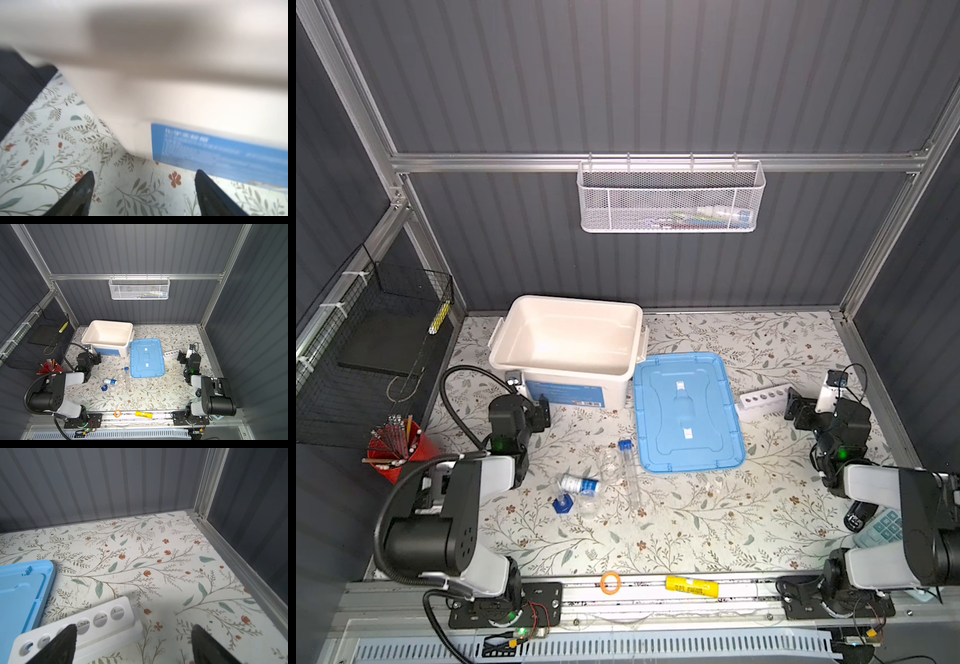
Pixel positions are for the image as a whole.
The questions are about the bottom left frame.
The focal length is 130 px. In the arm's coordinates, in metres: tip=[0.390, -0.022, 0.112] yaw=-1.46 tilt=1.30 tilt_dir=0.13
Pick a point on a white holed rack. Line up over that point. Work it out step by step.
White holed rack: at (100, 625)
Where the gripper would land: (137, 663)
Error right in the picture ≈ -0.042 m
Error up in the picture ≈ 0.028 m
Picture right, in the arm's axes = (cos(yaw), sin(yaw)) = (cos(-1.46), sin(-1.46)) = (0.111, -0.994)
Picture up, in the arm's axes = (-sin(yaw), cos(yaw)) = (0.994, 0.111)
Move = error right × picture right + error up × picture up = -0.042 × (0.111, -0.994) + 0.028 × (0.994, 0.111) = (0.023, 0.045) m
Goal = tip + move = (0.390, -0.022) + (0.023, 0.045) = (0.413, 0.023) m
Distance to move = √(0.023² + 0.045²) = 0.051 m
Lined up to begin with (within 0.02 m)? 0.051 ≥ 0.02, so no
